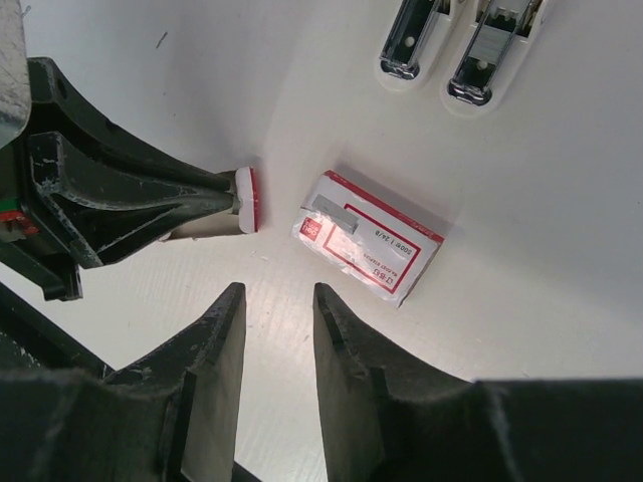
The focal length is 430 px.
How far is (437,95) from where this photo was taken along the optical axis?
0.688 feet

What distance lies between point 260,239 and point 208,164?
58 millimetres

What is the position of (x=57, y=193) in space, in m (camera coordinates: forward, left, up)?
(0.137, 0.089, 0.016)

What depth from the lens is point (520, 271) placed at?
0.662 ft

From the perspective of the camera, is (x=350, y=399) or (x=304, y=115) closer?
(x=350, y=399)

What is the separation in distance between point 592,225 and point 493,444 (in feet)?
0.616

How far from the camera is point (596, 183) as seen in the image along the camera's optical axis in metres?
0.188

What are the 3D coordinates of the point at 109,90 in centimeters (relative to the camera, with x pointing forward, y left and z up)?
(28.9, 14.9, 10.5)

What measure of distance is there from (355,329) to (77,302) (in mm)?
294

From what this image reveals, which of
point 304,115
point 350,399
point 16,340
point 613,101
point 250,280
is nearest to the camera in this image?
point 350,399

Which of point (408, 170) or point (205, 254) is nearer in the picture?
point (408, 170)

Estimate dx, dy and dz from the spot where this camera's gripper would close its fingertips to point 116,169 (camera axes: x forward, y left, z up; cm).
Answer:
(2.4, 7.1, 4.7)

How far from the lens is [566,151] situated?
19.2 centimetres

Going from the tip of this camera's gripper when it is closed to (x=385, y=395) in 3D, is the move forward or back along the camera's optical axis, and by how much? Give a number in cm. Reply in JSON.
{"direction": "back", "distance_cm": 9.0}

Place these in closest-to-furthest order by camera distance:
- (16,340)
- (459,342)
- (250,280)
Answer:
(459,342)
(250,280)
(16,340)

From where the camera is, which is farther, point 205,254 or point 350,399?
point 205,254

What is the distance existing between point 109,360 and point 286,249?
0.175m

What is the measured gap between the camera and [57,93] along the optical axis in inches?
5.81

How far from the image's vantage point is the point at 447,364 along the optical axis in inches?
8.55

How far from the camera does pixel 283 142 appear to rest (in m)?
0.242

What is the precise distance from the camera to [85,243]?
7.19 inches

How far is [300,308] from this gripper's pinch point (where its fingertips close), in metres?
0.099

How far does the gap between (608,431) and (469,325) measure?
0.610 ft

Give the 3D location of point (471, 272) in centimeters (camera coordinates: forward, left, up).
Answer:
(20.9, -7.0, -1.5)

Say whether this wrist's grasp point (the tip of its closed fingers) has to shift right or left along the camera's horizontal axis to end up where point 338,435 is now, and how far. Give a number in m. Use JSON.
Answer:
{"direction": "right", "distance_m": 0.018}

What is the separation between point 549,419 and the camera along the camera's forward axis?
3.4 centimetres

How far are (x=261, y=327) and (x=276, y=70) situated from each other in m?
0.148
